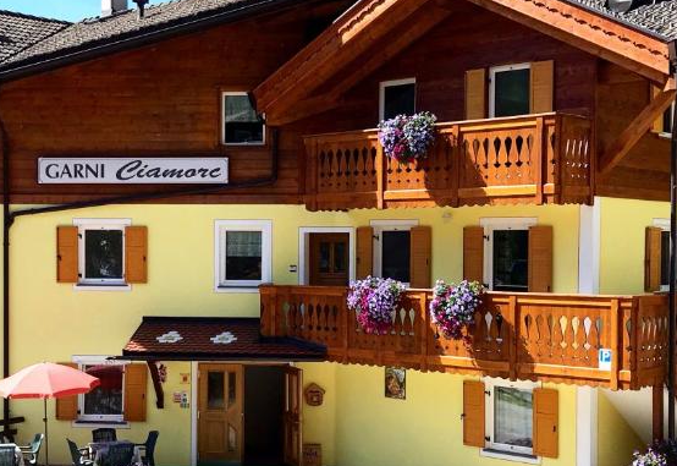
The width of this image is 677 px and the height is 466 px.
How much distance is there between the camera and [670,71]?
1515 centimetres

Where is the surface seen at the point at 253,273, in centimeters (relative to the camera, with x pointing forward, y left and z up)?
(2037, 165, -78)

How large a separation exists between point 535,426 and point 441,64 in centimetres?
643

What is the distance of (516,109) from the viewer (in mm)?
17949

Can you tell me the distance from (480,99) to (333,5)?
13.3ft

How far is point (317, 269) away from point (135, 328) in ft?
12.2

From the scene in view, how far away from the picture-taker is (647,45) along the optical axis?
15402 mm

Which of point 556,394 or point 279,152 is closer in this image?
point 556,394

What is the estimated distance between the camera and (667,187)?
1862 cm

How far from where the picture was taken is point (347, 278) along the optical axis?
20.1 meters

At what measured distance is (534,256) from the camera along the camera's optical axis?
17319 millimetres

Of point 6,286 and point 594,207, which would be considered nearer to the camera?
point 594,207

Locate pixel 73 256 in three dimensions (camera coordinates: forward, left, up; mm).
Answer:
(20568, 5205, -457)

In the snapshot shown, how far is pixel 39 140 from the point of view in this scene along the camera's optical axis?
20634 mm

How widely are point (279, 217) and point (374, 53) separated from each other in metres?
3.58

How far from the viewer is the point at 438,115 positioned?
18.8 m

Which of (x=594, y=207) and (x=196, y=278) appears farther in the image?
(x=196, y=278)

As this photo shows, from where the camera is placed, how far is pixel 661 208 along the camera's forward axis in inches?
736

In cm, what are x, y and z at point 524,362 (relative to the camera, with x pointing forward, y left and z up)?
(1598, -279, -194)

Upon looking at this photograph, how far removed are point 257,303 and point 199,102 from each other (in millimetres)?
4059

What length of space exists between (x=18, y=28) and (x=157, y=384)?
1012 cm
